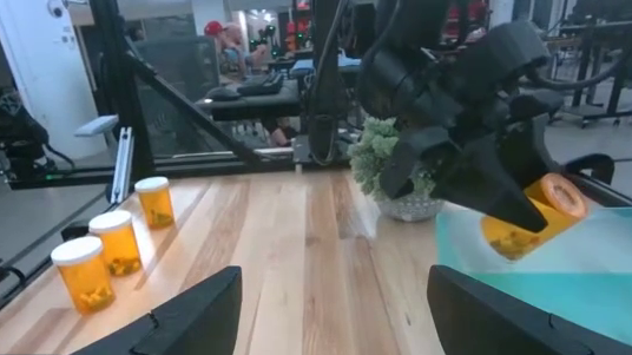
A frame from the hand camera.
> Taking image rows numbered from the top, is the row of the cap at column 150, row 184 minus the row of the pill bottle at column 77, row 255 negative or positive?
negative
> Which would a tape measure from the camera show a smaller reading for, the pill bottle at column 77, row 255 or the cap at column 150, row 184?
the pill bottle
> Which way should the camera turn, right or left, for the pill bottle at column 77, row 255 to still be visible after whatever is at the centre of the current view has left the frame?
left
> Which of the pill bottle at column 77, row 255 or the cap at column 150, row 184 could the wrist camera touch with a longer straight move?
the cap
